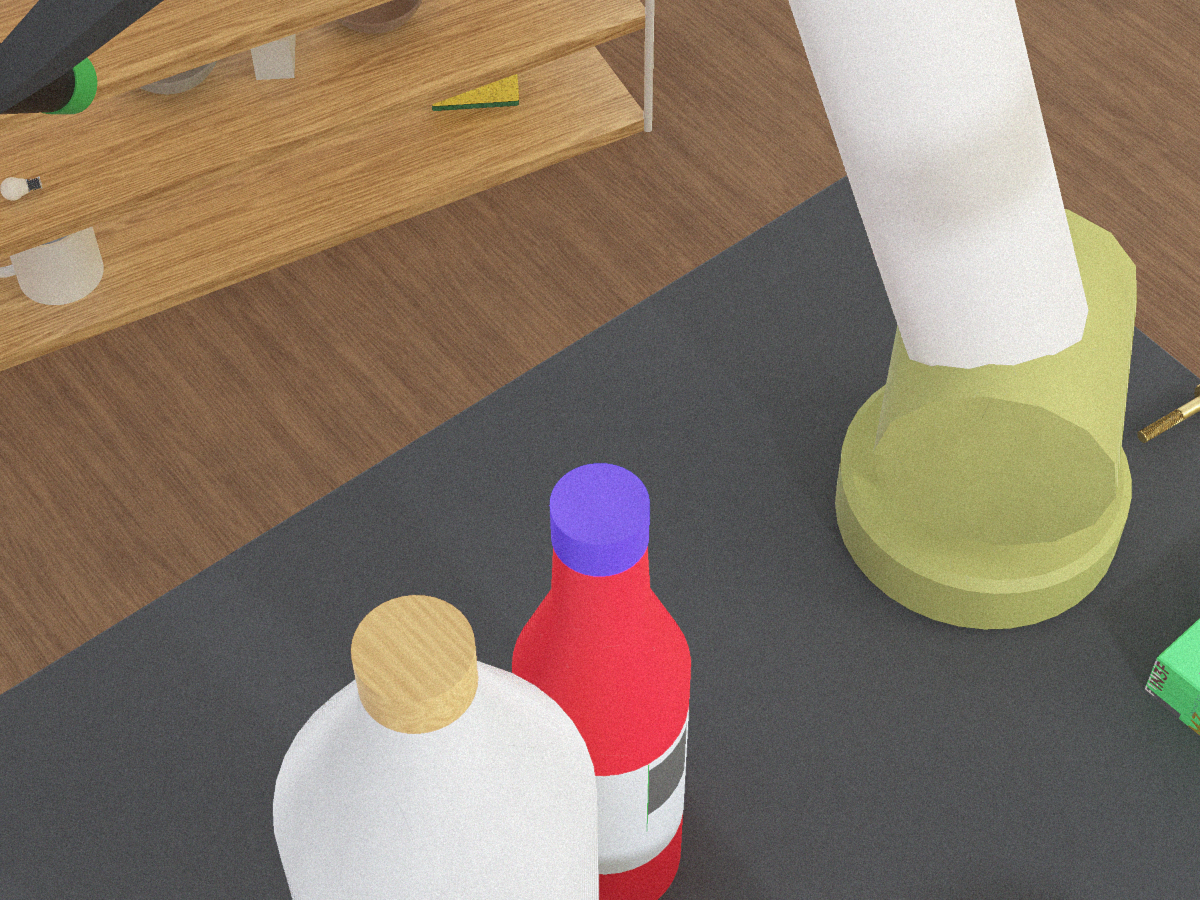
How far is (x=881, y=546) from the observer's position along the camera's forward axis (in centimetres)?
86.8

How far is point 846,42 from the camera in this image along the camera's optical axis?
0.68 meters

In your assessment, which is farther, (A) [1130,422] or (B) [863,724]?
(A) [1130,422]

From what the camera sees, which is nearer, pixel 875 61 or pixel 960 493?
pixel 875 61

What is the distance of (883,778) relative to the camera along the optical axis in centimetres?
84.1

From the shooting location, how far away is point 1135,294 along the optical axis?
2.795 feet

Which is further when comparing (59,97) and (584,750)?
(59,97)

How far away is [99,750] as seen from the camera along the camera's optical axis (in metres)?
0.85

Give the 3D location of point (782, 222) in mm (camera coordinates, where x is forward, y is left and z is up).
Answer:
(1018, -87, 109)

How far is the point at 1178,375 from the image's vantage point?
961mm

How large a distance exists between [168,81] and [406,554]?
3.822 ft

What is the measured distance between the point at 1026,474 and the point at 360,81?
126.9 centimetres

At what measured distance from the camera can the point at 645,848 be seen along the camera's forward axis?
30.15 inches

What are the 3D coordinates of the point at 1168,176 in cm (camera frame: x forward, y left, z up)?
(209.5, -56.0, 26.9)

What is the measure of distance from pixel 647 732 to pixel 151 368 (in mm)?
1342

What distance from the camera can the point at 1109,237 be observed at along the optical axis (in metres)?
0.83

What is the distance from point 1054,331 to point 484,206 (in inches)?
52.72
